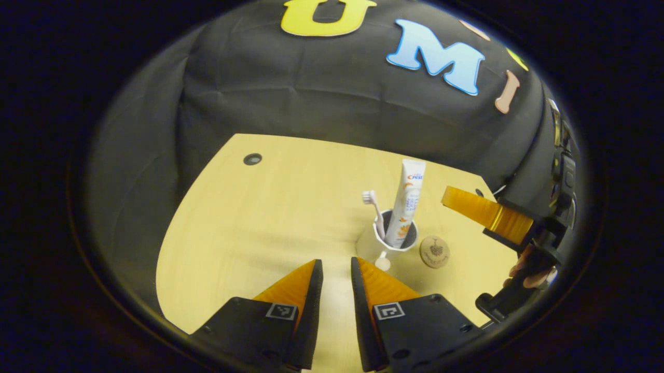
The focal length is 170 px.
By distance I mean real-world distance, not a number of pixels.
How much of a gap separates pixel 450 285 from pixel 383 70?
2.473 ft

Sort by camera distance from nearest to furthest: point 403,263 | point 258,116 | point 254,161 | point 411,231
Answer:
1. point 411,231
2. point 403,263
3. point 254,161
4. point 258,116

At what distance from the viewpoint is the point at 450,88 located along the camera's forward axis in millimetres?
383

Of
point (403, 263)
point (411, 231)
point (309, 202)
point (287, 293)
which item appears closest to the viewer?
point (287, 293)

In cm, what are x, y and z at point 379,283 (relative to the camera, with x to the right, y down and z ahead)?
(3.3, 7.4, 9.4)

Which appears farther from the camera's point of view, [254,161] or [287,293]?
[254,161]

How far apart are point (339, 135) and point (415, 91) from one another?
358 millimetres

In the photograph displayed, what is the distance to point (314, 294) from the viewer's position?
0.279 feet

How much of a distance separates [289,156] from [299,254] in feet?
1.142

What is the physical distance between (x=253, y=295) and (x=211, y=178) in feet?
1.208

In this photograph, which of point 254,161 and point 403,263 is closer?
point 403,263

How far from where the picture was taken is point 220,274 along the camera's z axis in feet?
0.736

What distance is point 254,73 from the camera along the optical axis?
41.0cm

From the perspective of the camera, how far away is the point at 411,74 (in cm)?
38.3

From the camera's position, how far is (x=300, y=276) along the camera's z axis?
4.27 inches

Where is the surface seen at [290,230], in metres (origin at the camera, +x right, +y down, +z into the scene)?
(-0.088, 0.098, 0.330)

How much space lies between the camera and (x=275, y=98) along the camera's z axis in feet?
1.653

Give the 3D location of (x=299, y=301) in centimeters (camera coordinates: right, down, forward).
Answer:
(-2.0, 7.6, 7.6)

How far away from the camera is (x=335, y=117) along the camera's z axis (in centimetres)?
56.8

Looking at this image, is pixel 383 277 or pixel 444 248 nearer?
pixel 383 277

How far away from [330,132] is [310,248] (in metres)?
0.494

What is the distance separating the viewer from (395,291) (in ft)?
0.266

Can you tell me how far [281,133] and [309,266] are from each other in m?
0.632
